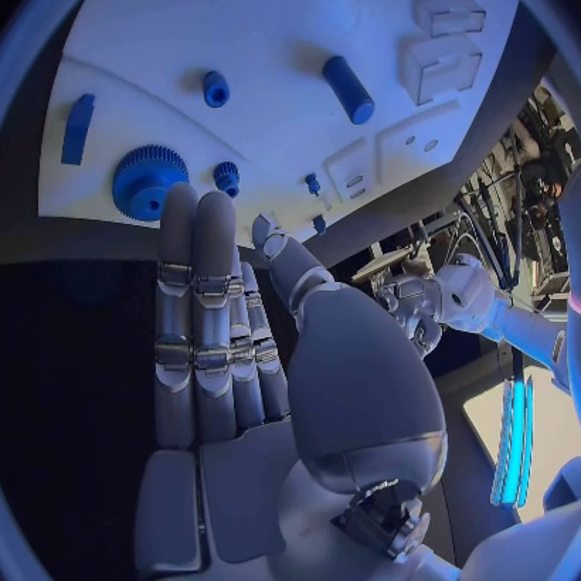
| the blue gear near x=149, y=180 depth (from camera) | 102 millimeters |
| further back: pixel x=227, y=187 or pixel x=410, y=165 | Pixel x=410, y=165 |
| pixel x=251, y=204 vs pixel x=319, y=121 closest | Pixel x=319, y=121 |
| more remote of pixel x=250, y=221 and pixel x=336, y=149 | Pixel x=250, y=221 |
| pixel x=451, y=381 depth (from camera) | 2042 millimeters |
